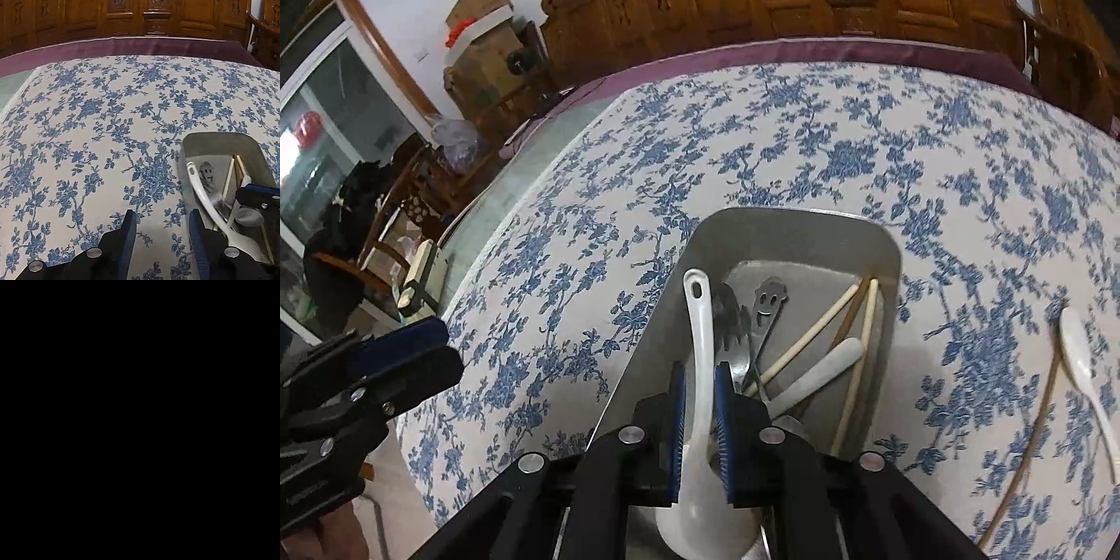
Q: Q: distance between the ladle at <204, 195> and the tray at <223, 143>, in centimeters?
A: 10
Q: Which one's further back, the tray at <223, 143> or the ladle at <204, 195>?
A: tray
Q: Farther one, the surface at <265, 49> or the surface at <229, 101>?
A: surface at <265, 49>
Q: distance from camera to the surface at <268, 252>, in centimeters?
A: 20
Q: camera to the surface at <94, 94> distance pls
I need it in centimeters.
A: 44
